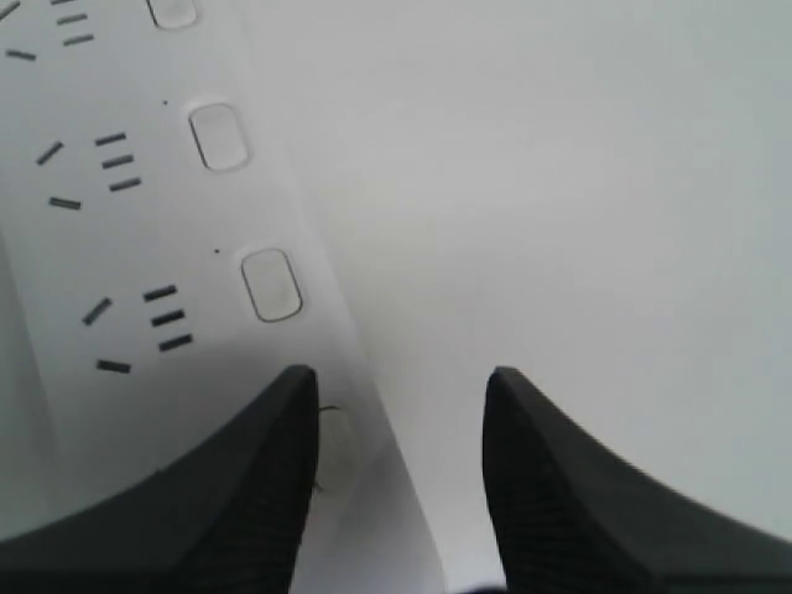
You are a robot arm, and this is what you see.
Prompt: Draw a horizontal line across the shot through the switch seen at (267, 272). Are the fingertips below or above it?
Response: below

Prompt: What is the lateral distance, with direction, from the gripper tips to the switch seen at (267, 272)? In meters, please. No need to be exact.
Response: left by 0.03

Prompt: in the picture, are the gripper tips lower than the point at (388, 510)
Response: no

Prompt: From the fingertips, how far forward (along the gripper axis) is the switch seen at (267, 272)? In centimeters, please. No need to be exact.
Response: 4

